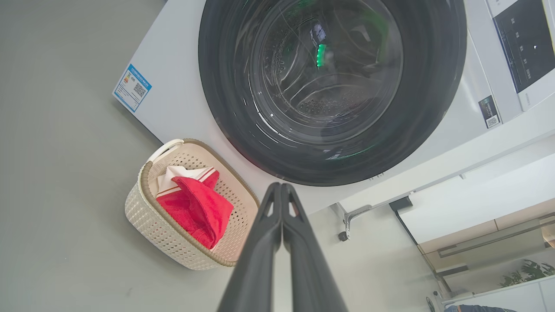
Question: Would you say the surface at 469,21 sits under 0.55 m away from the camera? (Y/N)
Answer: Y

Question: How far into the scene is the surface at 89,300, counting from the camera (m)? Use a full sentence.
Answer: The range from the camera to the surface at 89,300 is 0.319 m.

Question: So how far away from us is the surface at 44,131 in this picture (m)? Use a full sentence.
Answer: The surface at 44,131 has a depth from the camera of 0.346 m.

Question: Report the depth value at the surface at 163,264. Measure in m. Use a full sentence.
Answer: Along the camera's viewing axis, the surface at 163,264 is 0.442 m out.

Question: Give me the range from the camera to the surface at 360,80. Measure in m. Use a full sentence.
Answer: The surface at 360,80 appears at a camera distance of 0.407 m.

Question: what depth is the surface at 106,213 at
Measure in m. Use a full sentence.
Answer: By my estimate, the surface at 106,213 is 0.388 m from the camera.

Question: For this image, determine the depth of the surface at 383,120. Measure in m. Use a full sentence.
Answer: The camera is separated from the surface at 383,120 by 0.406 m.

